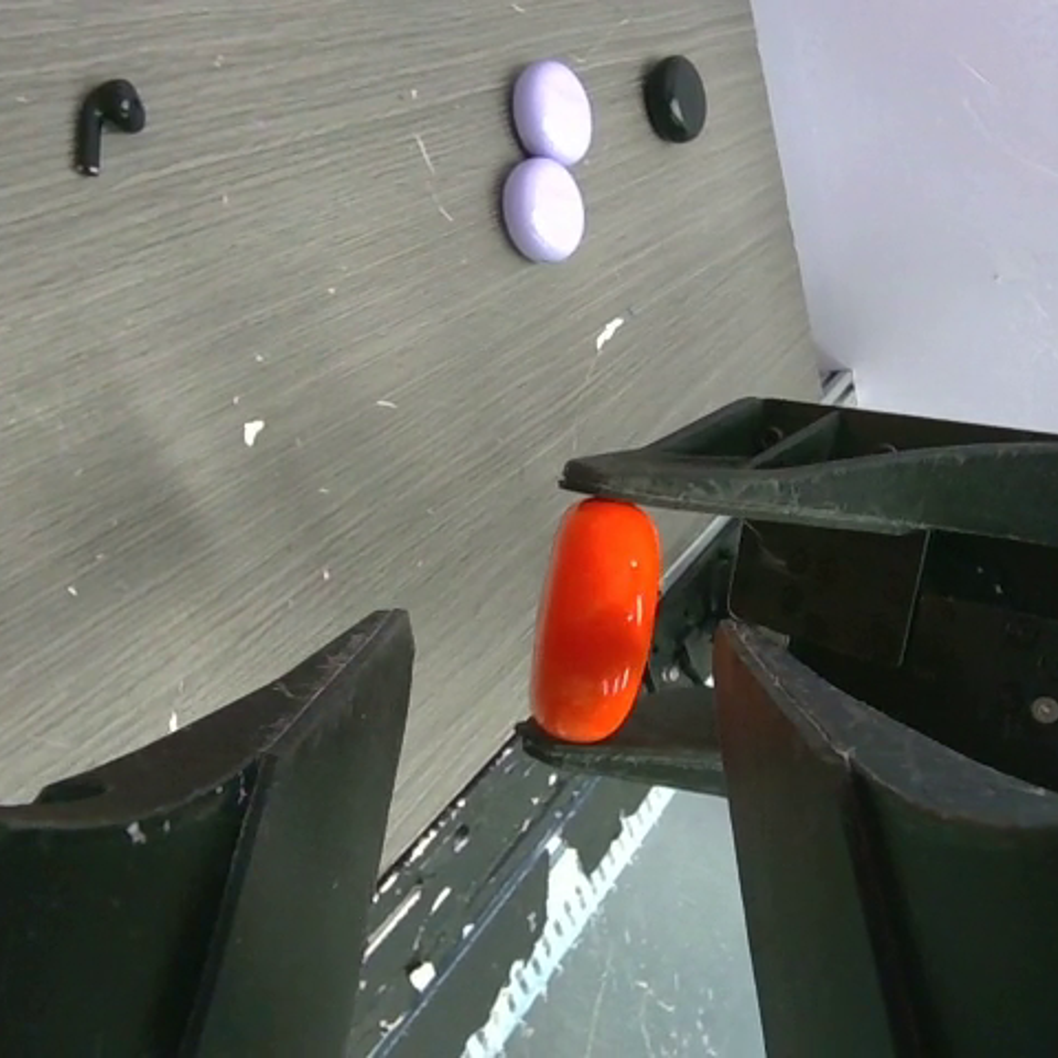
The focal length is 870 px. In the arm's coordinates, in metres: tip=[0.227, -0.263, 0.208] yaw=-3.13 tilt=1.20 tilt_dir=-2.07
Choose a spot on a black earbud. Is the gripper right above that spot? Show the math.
Black earbud: at (113, 100)
Where the gripper would land: (78, 604)
Offset right in the image ≈ -0.004 m
Offset up in the image ≈ 0.155 m
Image right, in the arm's axes = (cos(yaw), sin(yaw)) = (cos(-3.13), sin(-3.13)) = (-1.000, -0.012)
Image up, in the arm's axes = (-sin(yaw), cos(yaw)) = (0.012, -1.000)
Move = offset right * image right + offset up * image up = -0.004 * (-1.000, -0.012) + 0.155 * (0.012, -1.000) = (0.006, -0.155) m
Goal = tip + move = (0.227, -0.263) + (0.006, -0.155) = (0.233, -0.418) m
Distance to move = sqrt(0.006^2 + (-0.155)^2) = 0.155 m
Lined up (within 0.02 m)? 0.155 >= 0.02, so no
